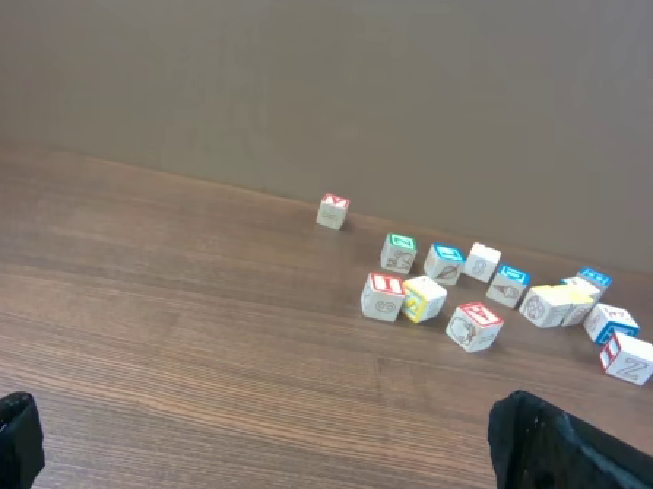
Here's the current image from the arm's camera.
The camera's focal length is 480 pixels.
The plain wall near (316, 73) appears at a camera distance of 0.562 metres.
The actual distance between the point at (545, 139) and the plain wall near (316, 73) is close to 0.289 metres.
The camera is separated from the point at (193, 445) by 0.275 metres.
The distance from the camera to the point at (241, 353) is 0.354 metres.
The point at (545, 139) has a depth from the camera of 0.604 metres.
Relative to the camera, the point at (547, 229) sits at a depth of 0.663 metres.
